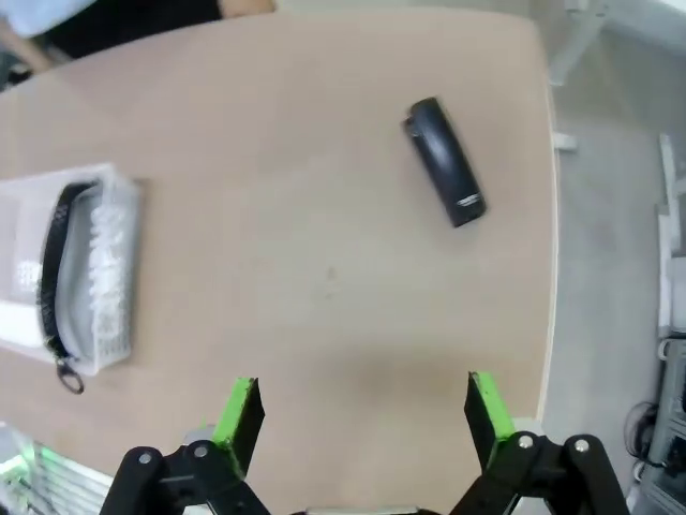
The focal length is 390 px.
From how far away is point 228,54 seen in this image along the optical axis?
0.408m

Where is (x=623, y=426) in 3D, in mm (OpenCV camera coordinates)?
(1052, 606, 1095)

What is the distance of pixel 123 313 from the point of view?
15.15 inches

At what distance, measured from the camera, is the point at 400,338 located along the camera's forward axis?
0.364 m

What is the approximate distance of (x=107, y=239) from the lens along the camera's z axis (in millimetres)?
360

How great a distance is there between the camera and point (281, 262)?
38.2 centimetres

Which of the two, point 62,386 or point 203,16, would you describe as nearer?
point 62,386

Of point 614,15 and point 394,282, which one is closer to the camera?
point 394,282

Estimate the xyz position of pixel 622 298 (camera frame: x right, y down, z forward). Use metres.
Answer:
(0.999, 0.120, 1.135)

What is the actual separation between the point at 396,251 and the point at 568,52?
707 mm

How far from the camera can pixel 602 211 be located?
1.163 m

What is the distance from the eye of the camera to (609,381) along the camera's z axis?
1122 millimetres

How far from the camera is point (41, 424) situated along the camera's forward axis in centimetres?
42.2

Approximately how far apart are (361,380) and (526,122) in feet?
1.031

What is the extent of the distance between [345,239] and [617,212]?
127.4 cm

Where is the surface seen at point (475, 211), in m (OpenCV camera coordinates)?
(0.117, -0.048, 0.330)

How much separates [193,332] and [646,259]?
148.5 centimetres

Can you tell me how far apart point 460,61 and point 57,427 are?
713mm

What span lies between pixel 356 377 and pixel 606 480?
0.969ft

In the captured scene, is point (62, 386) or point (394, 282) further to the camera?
point (62, 386)

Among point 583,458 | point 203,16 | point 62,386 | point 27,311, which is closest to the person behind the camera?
point 583,458

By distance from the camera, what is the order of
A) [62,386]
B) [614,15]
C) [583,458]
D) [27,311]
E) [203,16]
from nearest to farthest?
[583,458] < [27,311] < [62,386] < [203,16] < [614,15]

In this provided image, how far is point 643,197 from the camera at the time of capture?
113.9 cm
